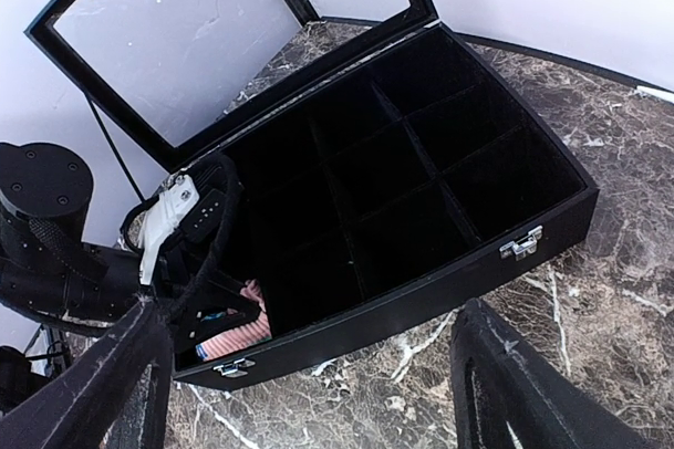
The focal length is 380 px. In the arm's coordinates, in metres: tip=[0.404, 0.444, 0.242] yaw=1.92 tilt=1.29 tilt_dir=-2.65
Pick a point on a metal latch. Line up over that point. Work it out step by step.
Metal latch: at (525, 246)
Spot straight below the gripper: (452, 398)
Offset right in the picture ≈ 0.068 m
Offset up in the picture ≈ 0.074 m
Picture right, in the arm's axes = (cos(yaw), sin(yaw)) = (cos(1.92), sin(1.92)) = (-0.342, 0.940)
Picture up, in the arm's axes = (-sin(yaw), cos(yaw)) = (-0.940, -0.342)
Move = offset right × picture right + offset up × picture up = 0.068 × (-0.342, 0.940) + 0.074 × (-0.940, -0.342) = (-0.093, 0.039) m
Target = tip + move = (0.404, 0.444) + (-0.093, 0.039) = (0.311, 0.483) m
Length of the move = √((-0.093)² + 0.039²) = 0.101 m
Lined up before the move (within 0.02 m)? 0.101 ≥ 0.02, so no
